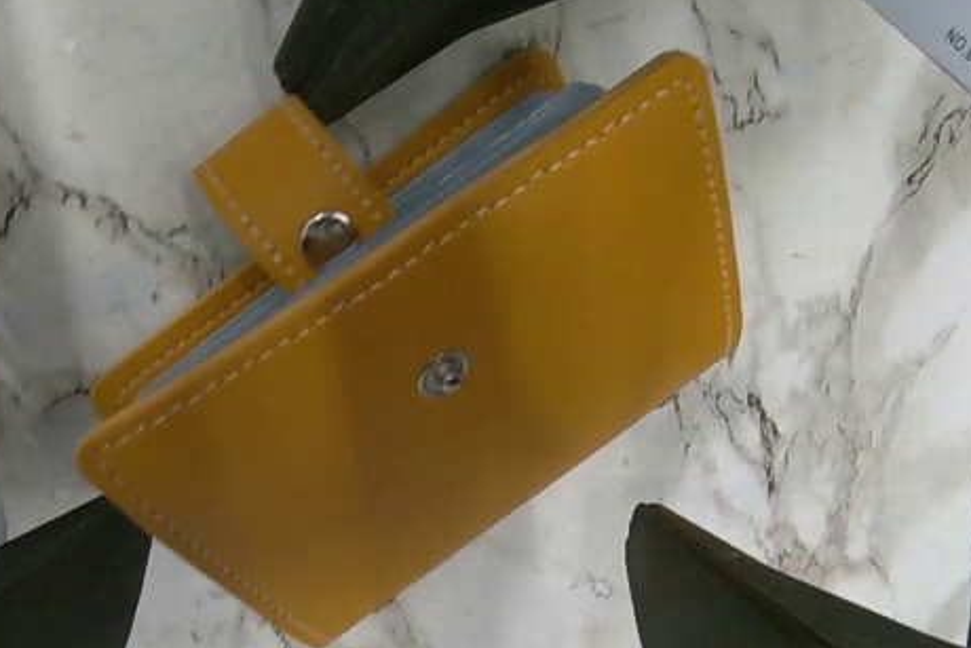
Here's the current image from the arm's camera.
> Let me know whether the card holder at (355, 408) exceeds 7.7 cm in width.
Yes
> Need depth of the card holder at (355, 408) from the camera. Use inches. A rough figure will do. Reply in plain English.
The card holder at (355, 408) sits 5 in from the camera.
